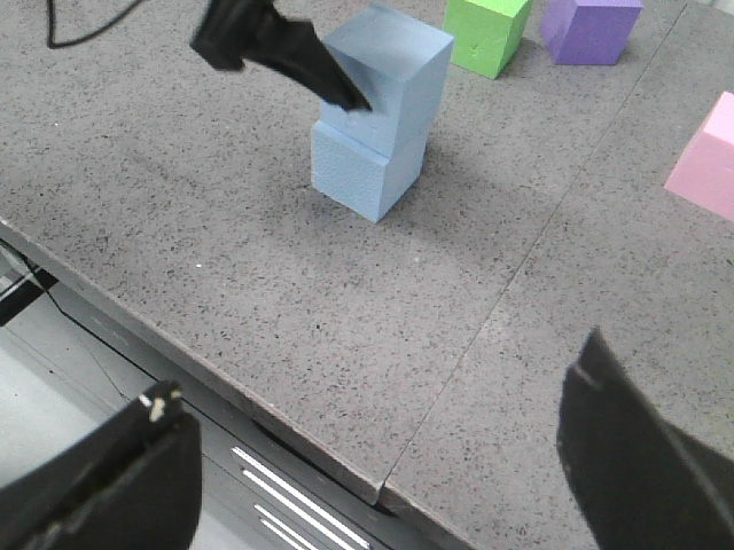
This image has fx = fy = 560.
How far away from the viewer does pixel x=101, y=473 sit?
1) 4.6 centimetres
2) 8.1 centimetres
2) 8.1 centimetres
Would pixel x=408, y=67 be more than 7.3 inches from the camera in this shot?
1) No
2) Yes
2) Yes
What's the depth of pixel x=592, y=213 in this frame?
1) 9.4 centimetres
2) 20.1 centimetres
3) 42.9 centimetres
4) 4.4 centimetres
3) 42.9 centimetres
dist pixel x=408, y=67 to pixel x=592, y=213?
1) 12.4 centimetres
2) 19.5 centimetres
2) 19.5 centimetres
